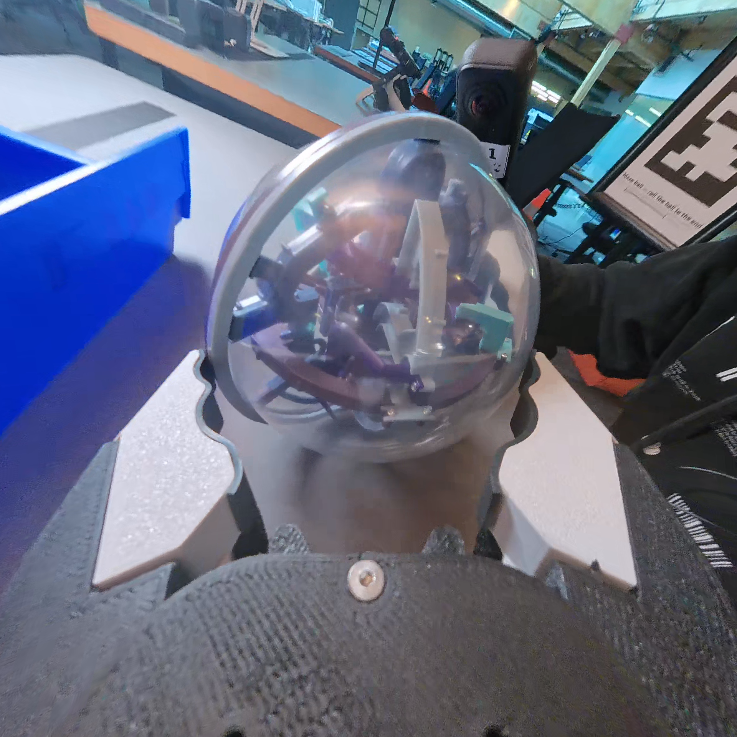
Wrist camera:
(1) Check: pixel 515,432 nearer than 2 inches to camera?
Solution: Nope.
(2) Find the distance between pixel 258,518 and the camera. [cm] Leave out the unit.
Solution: 16.4
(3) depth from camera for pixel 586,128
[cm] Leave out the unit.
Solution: 89.6
